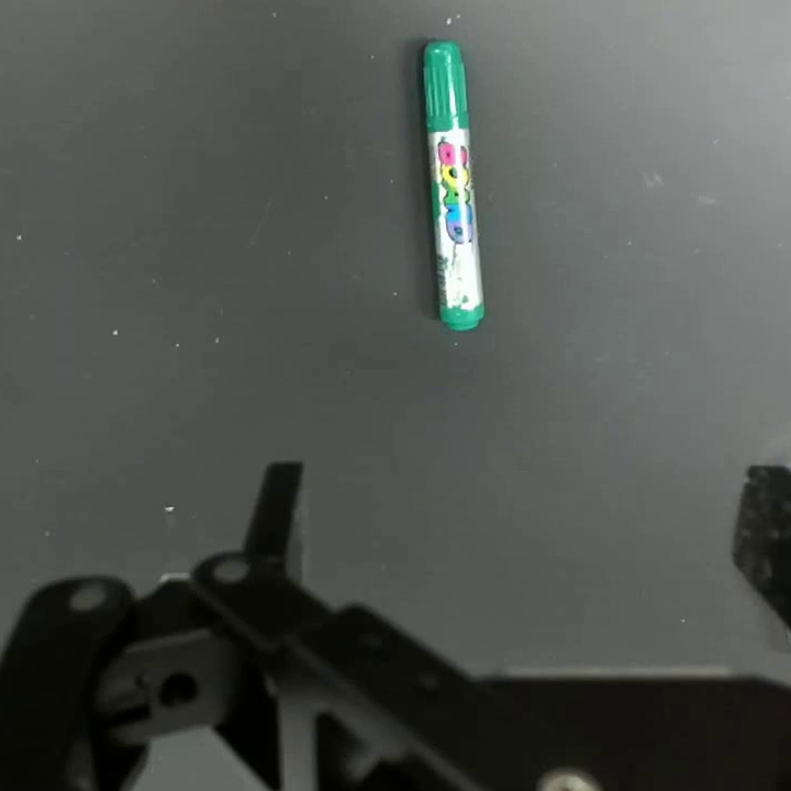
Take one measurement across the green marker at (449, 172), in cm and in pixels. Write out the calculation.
Physical size ≈ 11.9 cm
Edges: (439, 40), (463, 330)
Size in the image = √((463 - 439)² + (330 - 40)²) = 291 px
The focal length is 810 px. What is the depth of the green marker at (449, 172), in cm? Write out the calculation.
Depth = focal length · physical size / size in the image = 810 · 11.9 / 291 = 33.1 cm
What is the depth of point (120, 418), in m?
0.39
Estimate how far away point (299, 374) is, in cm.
38.5
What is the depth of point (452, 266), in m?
0.35
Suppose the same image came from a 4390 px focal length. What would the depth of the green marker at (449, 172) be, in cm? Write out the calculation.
Depth = focal length · physical size / size in the image = 4390 · 11.9 / 291 = 179.5 cm
